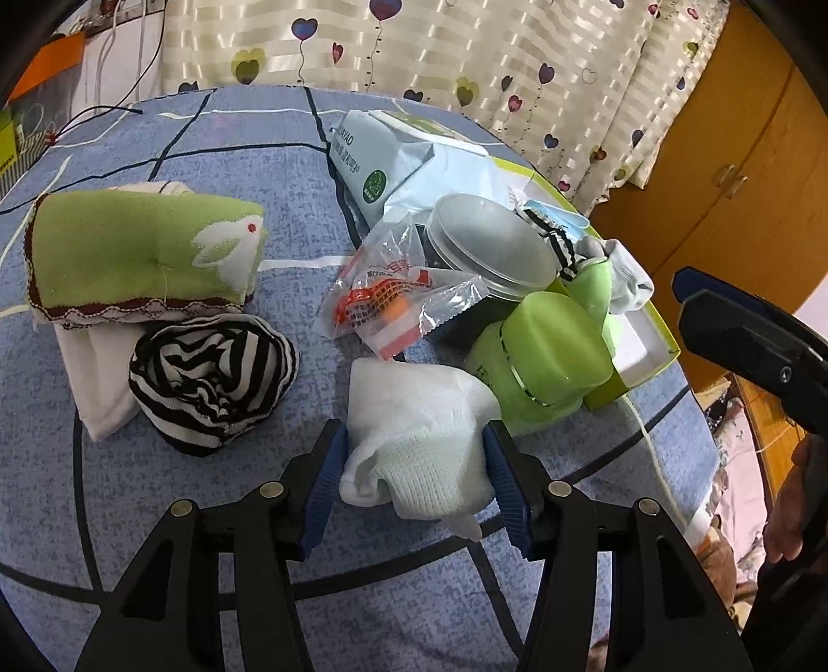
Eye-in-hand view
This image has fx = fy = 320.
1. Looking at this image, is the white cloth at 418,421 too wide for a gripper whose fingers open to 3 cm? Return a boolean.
true
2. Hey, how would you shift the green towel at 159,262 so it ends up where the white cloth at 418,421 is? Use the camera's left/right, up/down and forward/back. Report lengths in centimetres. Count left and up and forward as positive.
(-10.0, -5.7, 1.2)
